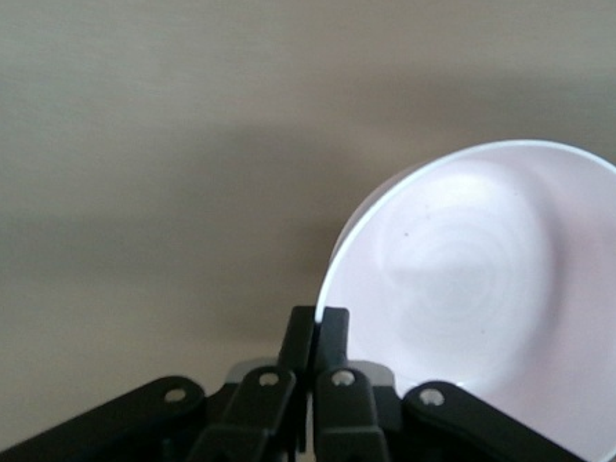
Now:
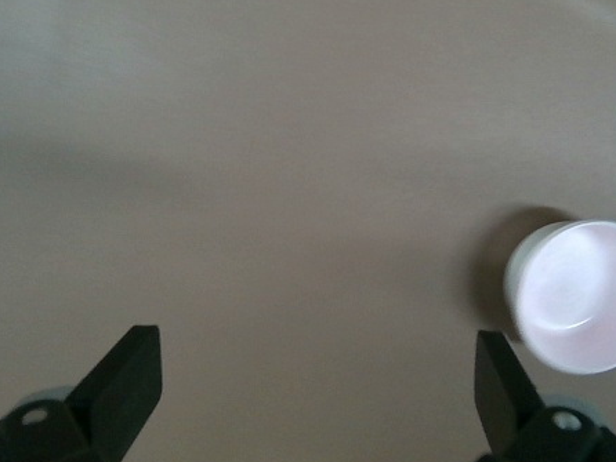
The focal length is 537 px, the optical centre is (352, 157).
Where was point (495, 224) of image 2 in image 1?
out of view
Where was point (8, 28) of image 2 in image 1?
[252, 35]
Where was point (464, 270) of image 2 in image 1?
out of view
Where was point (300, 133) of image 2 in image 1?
out of view
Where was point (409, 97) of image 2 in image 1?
out of view
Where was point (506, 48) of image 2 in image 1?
out of view
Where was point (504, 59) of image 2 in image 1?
out of view
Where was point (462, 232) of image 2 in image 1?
out of view
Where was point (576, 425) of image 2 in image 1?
on the gripper
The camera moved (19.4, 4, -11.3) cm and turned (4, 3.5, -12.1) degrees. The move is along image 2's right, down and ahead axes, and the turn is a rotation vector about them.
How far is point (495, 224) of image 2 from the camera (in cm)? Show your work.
Same point in image 1: out of view, so can't triangulate
Estimated depth ≈ 43.2 cm
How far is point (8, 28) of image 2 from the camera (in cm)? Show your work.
Same point in image 1: (252, 35)
Lens distortion: small
With the camera's turn undone = (252, 35) rotated by (-4, -3.5, 12.1) degrees = (244, 51)
Disparity in x = 244 - 8 = 236 px
Pixels from centre = 244 - 352 = -108 px
Depth = (focal length * move right - pixels from centre * move ahead) / disparity = (537 * 19.4 - (-108) * (-11.3)) / 236 = (10417.8 - 1220.4) / 236 = 9197.4 / 236 = 39.0 cm
